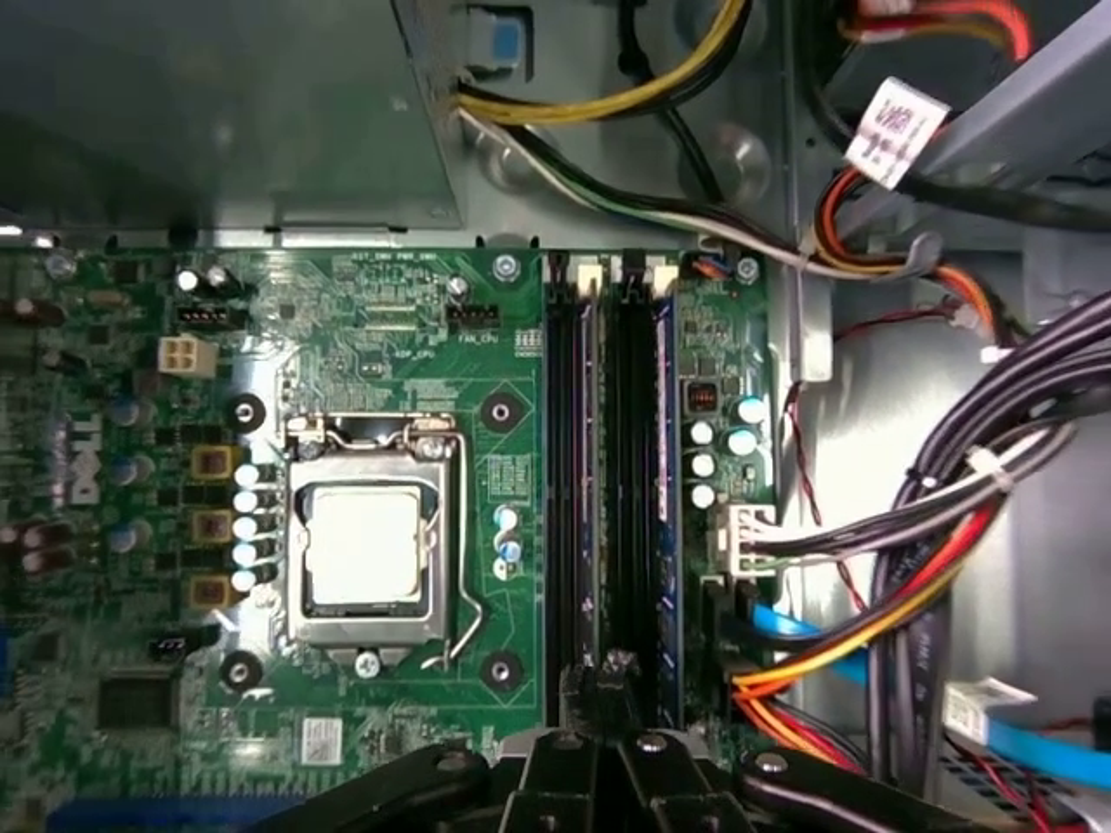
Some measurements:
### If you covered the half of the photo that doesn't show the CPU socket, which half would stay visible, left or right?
Left

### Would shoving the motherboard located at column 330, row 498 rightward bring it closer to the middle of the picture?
Yes

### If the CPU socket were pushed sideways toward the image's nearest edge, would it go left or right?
Left

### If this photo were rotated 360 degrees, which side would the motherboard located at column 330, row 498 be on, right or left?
Left

